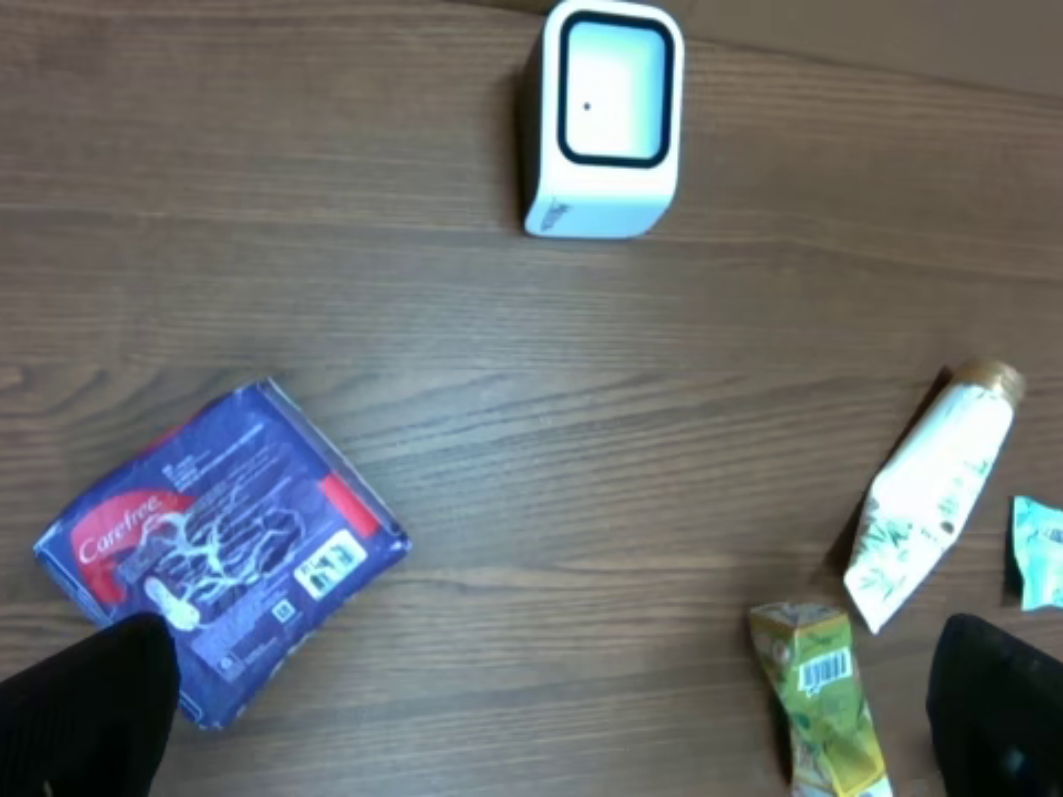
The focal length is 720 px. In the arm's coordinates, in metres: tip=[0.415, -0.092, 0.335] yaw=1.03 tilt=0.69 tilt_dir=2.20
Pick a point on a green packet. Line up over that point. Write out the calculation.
Green packet: pixel (800, 632)
Spot straight below the gripper: (364, 554)
Error right in the picture ~ 0.259 m
Error up in the picture ~ -0.046 m
Picture right, in the arm's axes = (cos(yaw), sin(yaw)) = (cos(1.03), sin(1.03)) = (0.515, 0.857)
Picture up, in the arm's axes = (-sin(yaw), cos(yaw)) = (-0.857, 0.515)
Move = error right * picture right + error up * picture up = 0.259 * (0.515, 0.857) + (-0.046) * (-0.857, 0.515) = (0.173, 0.198) m
Target = tip + move = (0.415, -0.092) + (0.173, 0.198) = (0.588, 0.106) m
Length of the move = sqrt(0.173**2 + 0.198**2) = 0.263 m
Lined up before the move (within 0.02 m)? 0.263 >= 0.02, so no
